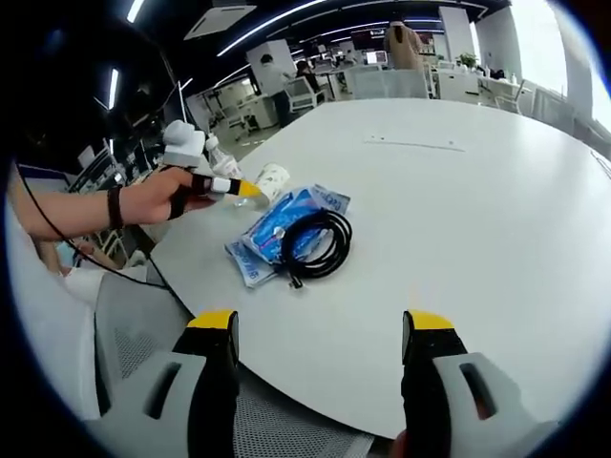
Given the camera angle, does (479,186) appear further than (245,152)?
No

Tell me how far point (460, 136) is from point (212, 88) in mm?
6120

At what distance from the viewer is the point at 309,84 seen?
2.498 metres

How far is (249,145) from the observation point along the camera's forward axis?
3.584 m

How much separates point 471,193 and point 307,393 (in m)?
0.403

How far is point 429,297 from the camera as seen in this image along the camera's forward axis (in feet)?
0.661

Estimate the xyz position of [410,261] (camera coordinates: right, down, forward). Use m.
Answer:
(0.127, 0.051, 0.244)

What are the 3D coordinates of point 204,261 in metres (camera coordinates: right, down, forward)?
(-0.224, 0.079, 0.364)

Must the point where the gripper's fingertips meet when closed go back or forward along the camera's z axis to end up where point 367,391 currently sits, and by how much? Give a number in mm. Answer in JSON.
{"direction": "forward", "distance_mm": 20}

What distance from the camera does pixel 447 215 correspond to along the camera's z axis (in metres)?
0.275

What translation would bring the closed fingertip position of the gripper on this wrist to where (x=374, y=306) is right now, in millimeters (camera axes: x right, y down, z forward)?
(60, 44, 90)

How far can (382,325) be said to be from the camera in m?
0.198

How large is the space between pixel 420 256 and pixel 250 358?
262mm

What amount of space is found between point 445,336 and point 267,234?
28.1cm

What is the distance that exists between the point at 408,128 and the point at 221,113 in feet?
17.995

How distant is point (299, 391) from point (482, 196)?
41.8 centimetres

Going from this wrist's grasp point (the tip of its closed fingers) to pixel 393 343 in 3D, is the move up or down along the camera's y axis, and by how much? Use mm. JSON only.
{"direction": "down", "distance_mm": 75}

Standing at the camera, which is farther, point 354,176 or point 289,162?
point 289,162

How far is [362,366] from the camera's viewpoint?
17.1 centimetres

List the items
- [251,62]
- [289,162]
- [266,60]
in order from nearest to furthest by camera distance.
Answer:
[289,162] < [266,60] < [251,62]

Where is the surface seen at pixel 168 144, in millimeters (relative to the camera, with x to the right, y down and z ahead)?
(-229, -124, 237)

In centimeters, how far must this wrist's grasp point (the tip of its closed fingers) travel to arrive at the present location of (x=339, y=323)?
11.0

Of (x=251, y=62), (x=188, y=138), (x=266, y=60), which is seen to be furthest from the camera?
(x=251, y=62)

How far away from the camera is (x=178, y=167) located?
0.249 metres

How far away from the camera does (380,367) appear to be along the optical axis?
0.164 metres

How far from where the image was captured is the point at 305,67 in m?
2.458
